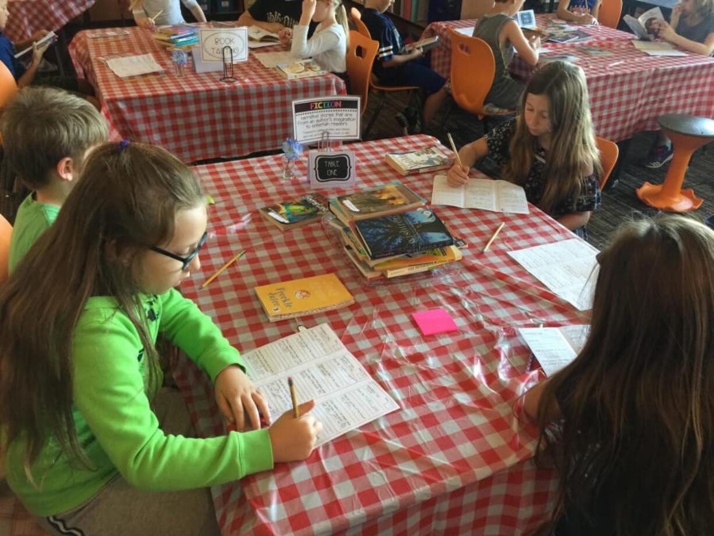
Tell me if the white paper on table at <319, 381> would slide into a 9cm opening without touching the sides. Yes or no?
No.
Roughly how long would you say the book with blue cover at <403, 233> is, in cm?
About 19cm.
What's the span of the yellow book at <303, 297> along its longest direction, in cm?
About 18cm.
